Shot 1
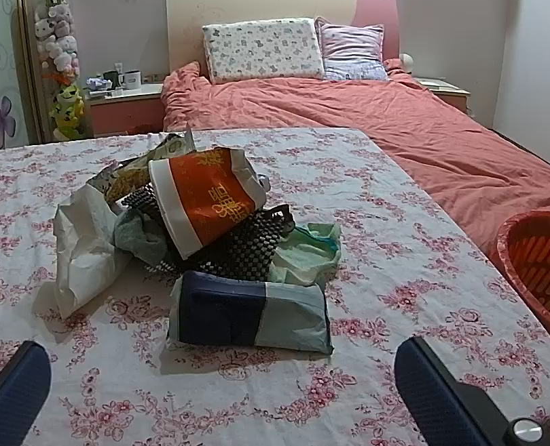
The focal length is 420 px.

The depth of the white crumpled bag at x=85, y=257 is 0.321 m.
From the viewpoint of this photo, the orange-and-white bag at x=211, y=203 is 0.347 m away.
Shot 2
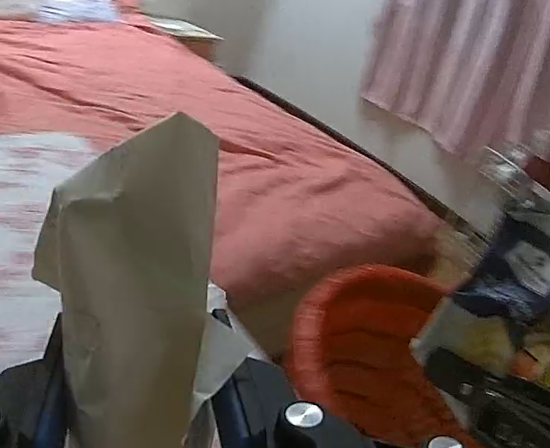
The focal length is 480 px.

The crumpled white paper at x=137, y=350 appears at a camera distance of 0.086 m.
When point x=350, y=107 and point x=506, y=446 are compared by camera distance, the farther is point x=350, y=107.
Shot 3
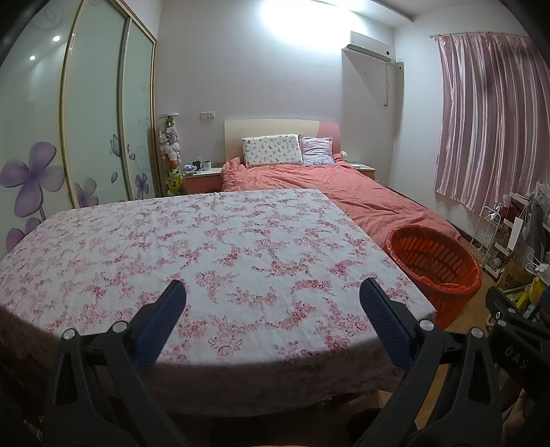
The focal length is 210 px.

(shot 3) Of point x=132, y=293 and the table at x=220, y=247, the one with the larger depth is the table at x=220, y=247.
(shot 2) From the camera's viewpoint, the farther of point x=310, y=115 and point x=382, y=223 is point x=310, y=115.
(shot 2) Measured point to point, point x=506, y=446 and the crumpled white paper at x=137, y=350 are 0.158 m apart.
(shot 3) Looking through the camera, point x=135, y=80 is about 1.356 m away.
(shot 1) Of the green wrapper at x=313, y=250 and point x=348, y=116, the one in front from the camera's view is the green wrapper at x=313, y=250.
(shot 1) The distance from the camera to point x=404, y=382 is 0.113 m.
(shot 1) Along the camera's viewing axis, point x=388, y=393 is 0.257 m out.
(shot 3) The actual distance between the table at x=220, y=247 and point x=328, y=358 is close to 0.275 m.
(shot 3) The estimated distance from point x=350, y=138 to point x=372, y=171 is 0.572 m.
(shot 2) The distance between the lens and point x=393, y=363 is 0.542 m.
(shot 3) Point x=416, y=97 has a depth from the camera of 2.129 m.
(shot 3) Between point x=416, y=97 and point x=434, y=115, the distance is 0.431 m.
